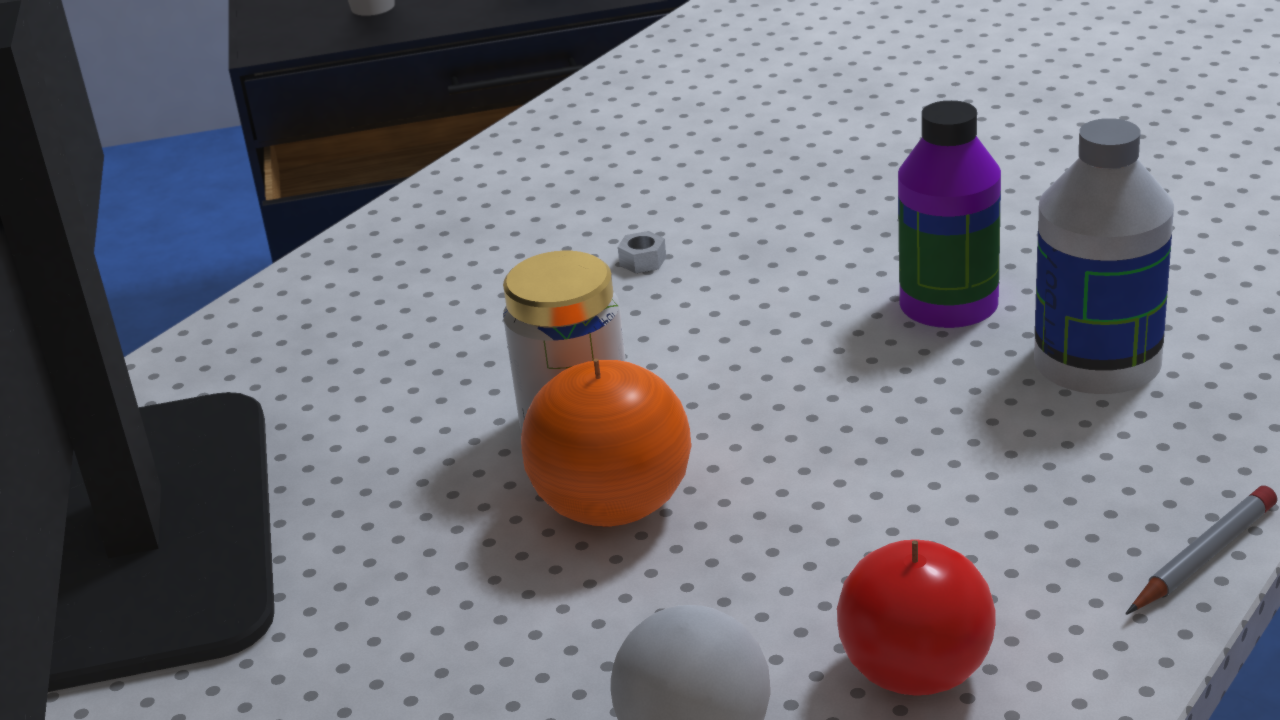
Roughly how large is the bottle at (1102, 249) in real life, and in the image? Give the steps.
Actual span ≈ 14.6 cm
Edges: (1093, 393), (1112, 118)
Span in the image = √((1112 − 1093)² + (393 − 118)²) = 276 px
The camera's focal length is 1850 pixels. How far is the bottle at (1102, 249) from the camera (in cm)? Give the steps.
Distance from the camera = focal length × actual span / span in the image = 1850 × 14.6 / 276 = 97.9 cm
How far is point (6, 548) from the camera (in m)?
0.72
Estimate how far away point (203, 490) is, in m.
0.96
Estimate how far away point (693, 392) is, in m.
1.01
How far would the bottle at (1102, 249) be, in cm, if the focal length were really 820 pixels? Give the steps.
Distance from the camera = focal length × actual span / span in the image = 820 × 14.6 / 276 = 43.4 cm
